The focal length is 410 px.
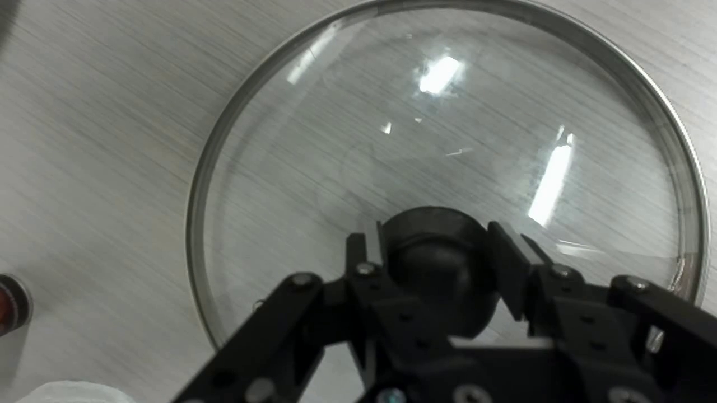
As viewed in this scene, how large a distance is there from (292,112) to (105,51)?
0.389ft

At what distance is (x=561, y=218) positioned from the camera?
0.685 feet

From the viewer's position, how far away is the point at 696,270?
0.630 ft

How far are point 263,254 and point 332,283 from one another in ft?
0.418

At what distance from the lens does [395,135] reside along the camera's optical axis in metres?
0.219

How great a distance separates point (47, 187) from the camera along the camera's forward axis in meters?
0.266

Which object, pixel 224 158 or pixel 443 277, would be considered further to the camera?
pixel 224 158

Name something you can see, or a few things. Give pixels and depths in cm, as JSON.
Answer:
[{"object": "black knob", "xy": [434, 263], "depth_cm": 15.3}]

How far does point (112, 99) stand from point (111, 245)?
0.302 ft

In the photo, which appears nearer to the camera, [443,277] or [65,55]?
[443,277]

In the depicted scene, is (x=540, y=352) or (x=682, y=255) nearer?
(x=540, y=352)

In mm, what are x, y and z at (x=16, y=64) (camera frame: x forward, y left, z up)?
(254, 212, 86)

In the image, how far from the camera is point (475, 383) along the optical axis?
0.245 ft

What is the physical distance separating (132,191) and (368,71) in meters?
0.162

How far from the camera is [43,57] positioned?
250 mm

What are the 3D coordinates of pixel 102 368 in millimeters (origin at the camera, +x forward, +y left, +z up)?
(282, 177, -114)

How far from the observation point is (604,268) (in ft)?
0.681

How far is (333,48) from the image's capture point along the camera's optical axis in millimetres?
218
